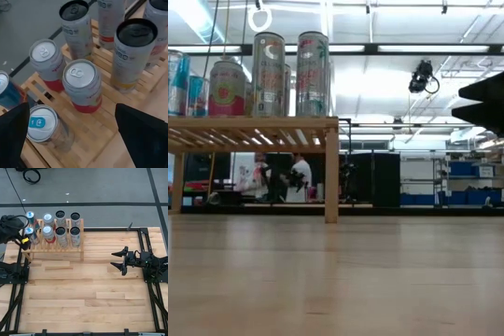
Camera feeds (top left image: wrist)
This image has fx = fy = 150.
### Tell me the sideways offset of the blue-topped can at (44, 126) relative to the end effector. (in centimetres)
left: 3.5 centimetres

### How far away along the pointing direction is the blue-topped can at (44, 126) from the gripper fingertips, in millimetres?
around 79 millimetres

